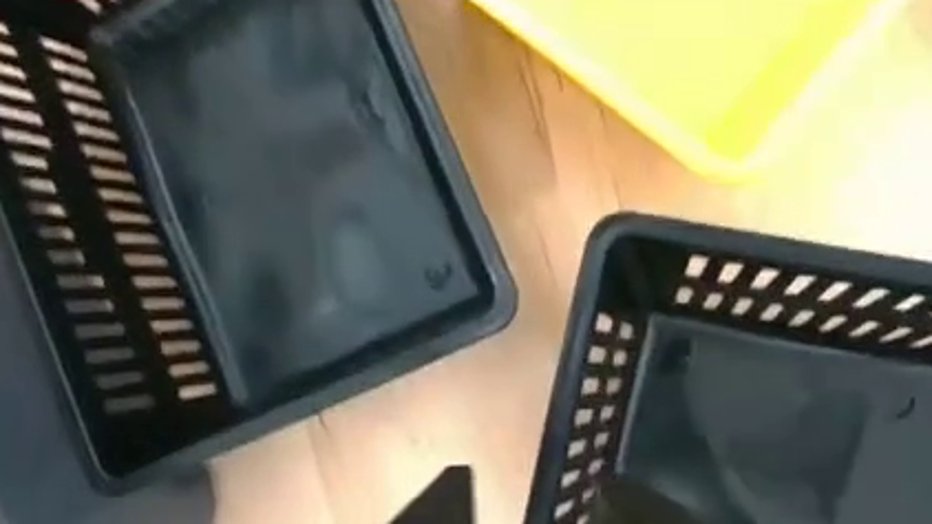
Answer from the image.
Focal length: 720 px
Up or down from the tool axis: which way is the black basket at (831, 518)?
down
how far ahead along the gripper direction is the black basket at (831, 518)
~7 cm
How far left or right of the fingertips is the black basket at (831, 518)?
right: 9 cm
